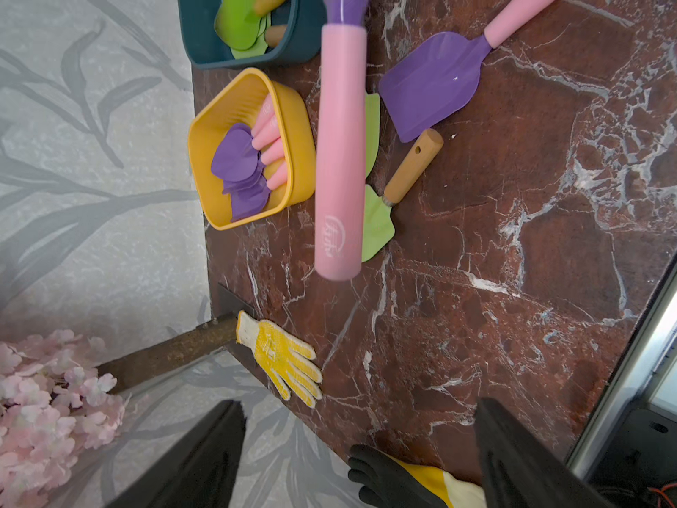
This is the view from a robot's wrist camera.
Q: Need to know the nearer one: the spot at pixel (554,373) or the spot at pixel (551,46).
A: the spot at pixel (551,46)
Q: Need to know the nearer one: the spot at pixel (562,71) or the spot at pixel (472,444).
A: the spot at pixel (562,71)
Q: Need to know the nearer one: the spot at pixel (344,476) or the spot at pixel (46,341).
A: the spot at pixel (46,341)
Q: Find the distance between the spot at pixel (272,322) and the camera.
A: approximately 21.9 inches
